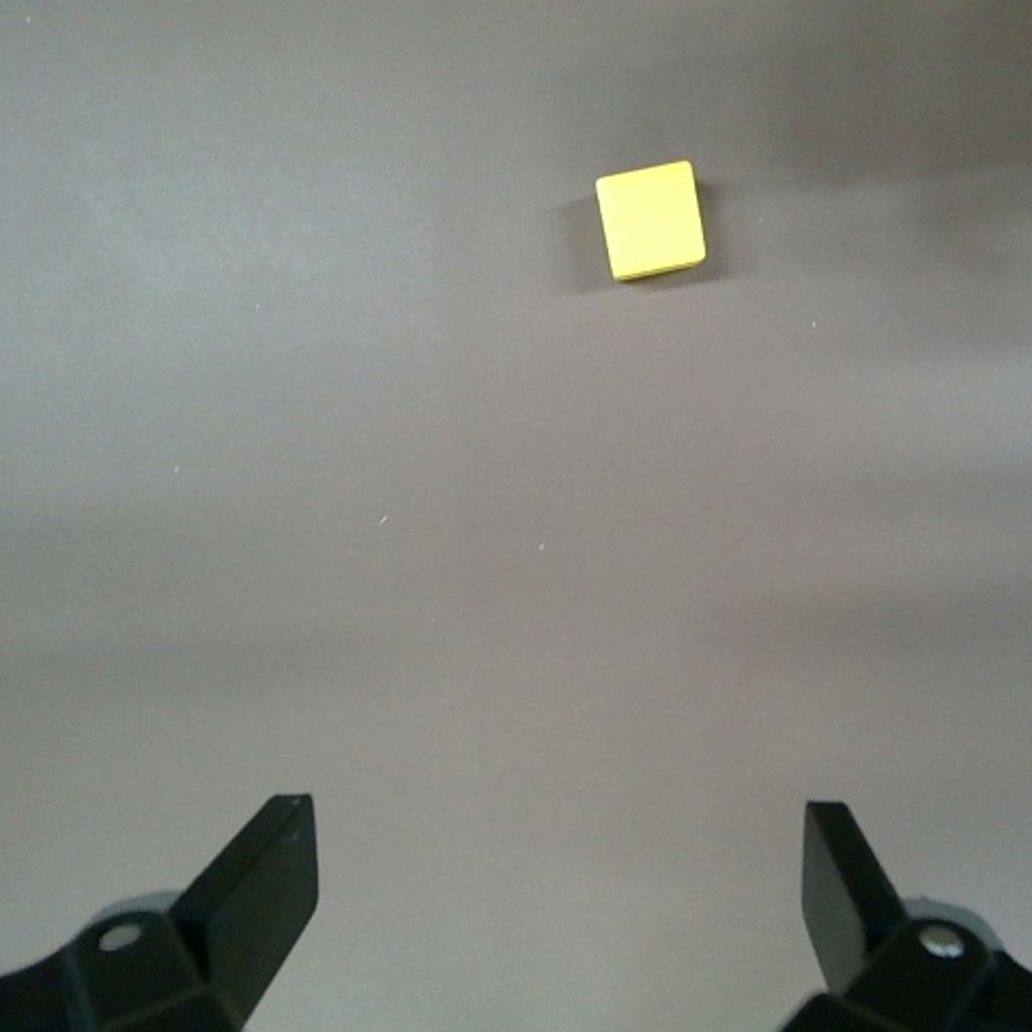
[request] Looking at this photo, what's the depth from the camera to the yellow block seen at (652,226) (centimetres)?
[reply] It's 42.6 cm away.
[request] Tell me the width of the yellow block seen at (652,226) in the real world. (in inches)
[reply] Around 1.9 in across.
